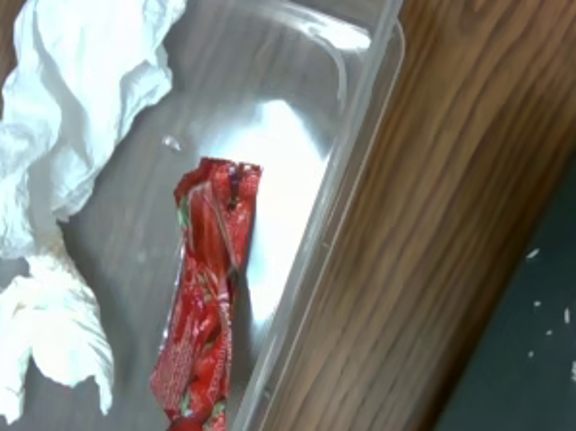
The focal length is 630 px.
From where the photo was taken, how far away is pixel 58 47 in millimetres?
295

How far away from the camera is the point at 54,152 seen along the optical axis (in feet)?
0.975

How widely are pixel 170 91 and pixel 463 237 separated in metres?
0.167

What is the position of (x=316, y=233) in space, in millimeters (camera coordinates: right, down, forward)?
(14, 10, 314)

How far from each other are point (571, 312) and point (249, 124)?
0.603 feet

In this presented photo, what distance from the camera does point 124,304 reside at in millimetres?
336

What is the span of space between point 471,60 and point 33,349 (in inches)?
10.41

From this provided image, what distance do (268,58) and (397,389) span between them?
0.182 meters

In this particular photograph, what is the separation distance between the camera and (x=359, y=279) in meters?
0.321

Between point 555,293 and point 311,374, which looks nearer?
point 555,293

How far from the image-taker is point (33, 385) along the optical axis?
34.5cm

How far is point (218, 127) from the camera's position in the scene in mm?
327

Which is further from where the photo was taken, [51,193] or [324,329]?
[324,329]

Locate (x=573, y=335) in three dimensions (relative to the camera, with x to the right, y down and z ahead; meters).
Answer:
(0.138, 0.059, 0.301)

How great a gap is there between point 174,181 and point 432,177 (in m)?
0.133

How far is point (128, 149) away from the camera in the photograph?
1.094ft

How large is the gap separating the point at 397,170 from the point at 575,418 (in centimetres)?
15.0

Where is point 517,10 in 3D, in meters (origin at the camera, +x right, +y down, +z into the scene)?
(0.109, -0.097, 0.307)

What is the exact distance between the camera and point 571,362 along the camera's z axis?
0.989 feet

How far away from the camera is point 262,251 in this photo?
0.325 m

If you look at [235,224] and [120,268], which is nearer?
[235,224]
